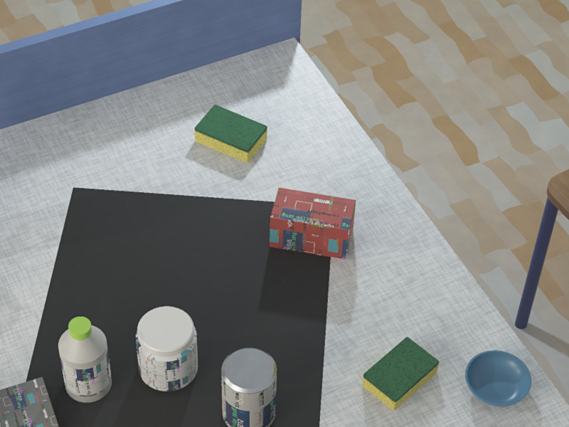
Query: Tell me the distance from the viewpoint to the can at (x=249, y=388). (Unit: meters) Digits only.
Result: 1.75
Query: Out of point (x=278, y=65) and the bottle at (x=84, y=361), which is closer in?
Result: bottle at (x=84, y=361)
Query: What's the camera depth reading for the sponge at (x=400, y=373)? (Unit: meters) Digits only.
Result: 1.87
